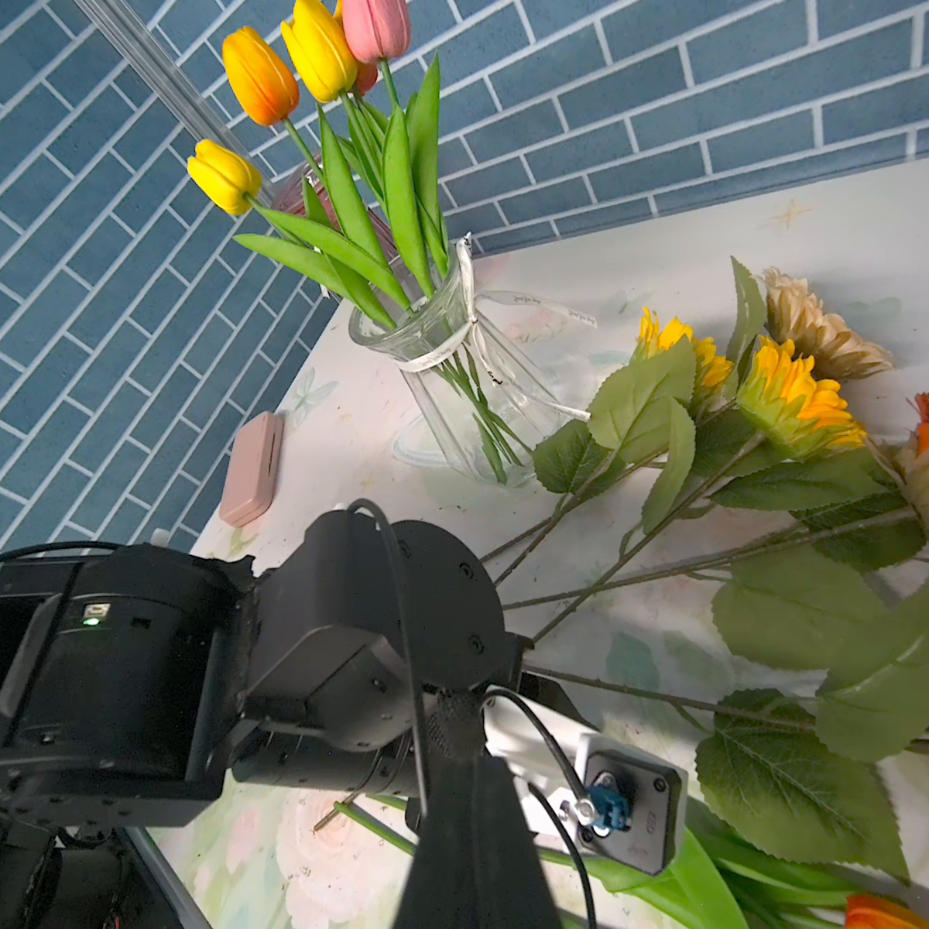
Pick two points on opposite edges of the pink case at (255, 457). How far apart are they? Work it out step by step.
Real span ≈ 15.9 cm
Edge pixels: (241, 525), (265, 412)
Span in the image = √((265 − 241)² + (525 − 412)²) = 116 px
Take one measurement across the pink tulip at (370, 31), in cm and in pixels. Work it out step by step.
Real span ≈ 3.4 cm
Edge pixels: (345, 31), (410, 31)
Span in the image = 410 − 345 = 65 px
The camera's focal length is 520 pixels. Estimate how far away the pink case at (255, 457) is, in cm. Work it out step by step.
Depth = focal length × real span ÷ span in the image = 520 × 15.9 ÷ 116 = 71.3 cm
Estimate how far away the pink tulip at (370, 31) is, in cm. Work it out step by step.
Depth = focal length × real span ÷ span in the image = 520 × 3.4 ÷ 65 = 27.2 cm
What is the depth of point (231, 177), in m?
0.33
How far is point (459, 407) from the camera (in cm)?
40.1
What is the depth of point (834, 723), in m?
0.25
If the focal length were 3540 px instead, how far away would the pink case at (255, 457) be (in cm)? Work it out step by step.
Depth = focal length × real span ÷ span in the image = 3540 × 15.9 ÷ 116 = 485.2 cm
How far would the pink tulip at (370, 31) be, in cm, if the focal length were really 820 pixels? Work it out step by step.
Depth = focal length × real span ÷ span in the image = 820 × 3.4 ÷ 65 = 42.9 cm
